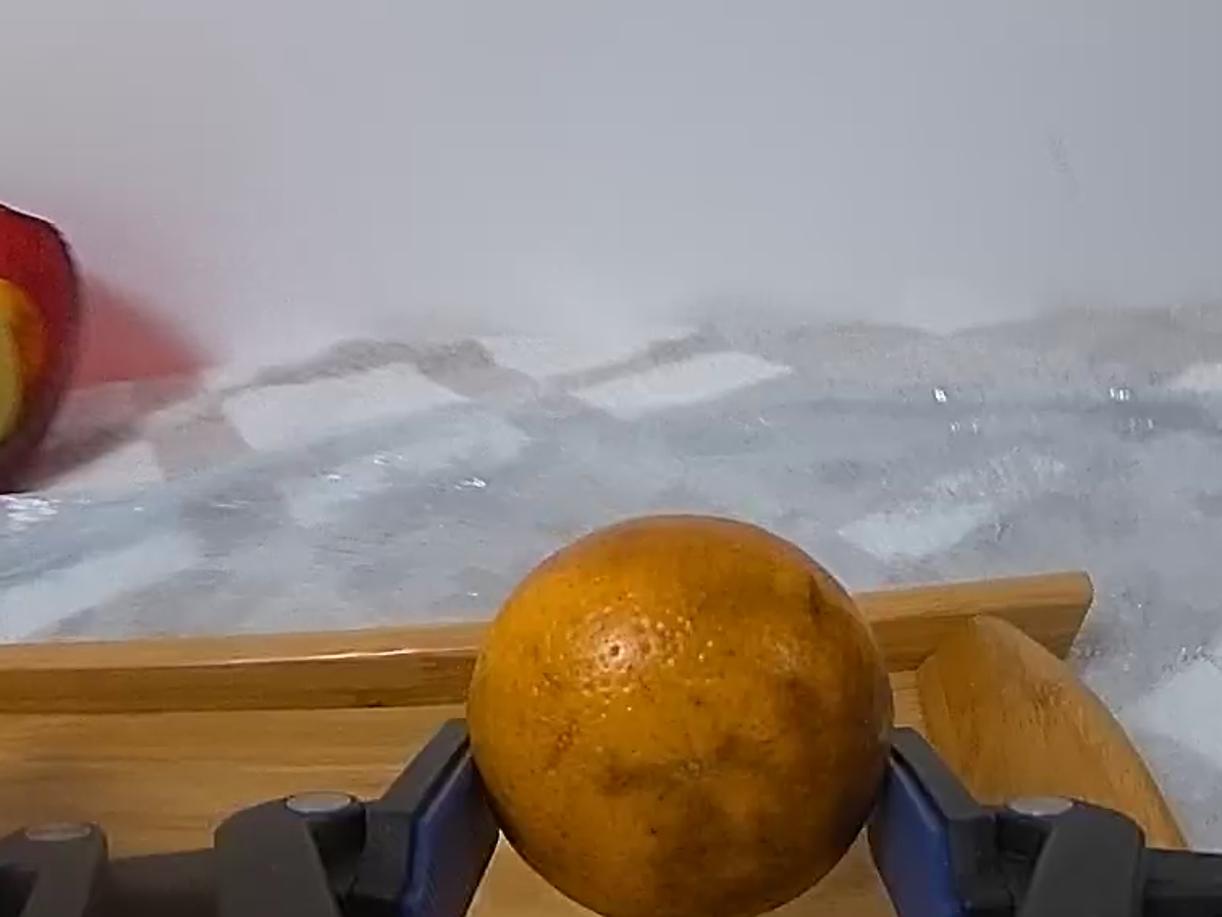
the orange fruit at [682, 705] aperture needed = 1.8in
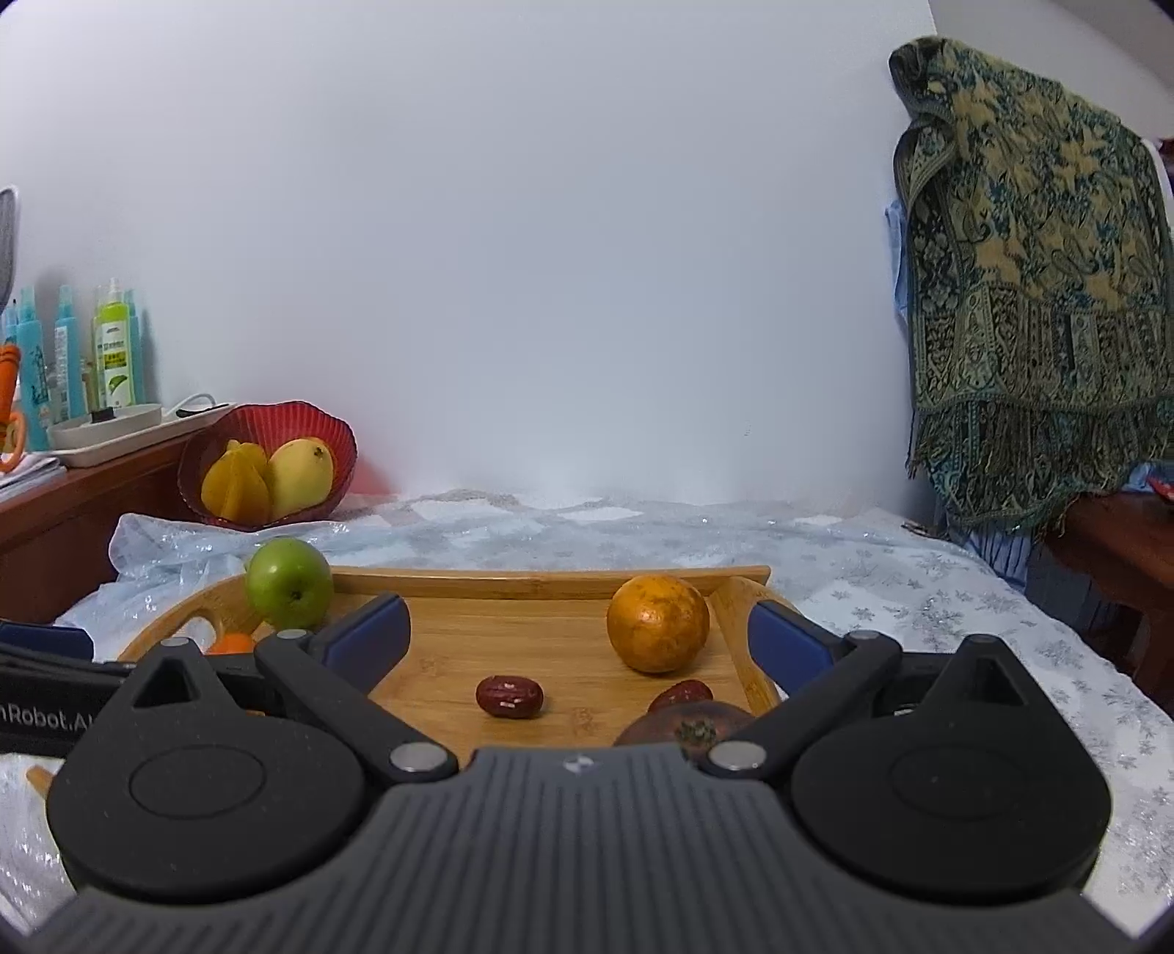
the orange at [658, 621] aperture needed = 2.0in
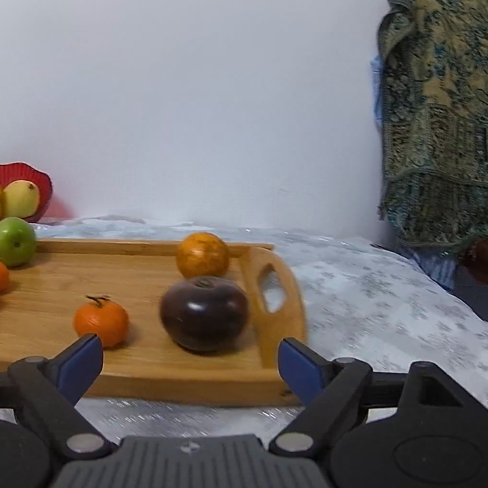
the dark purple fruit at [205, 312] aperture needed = 2.5in
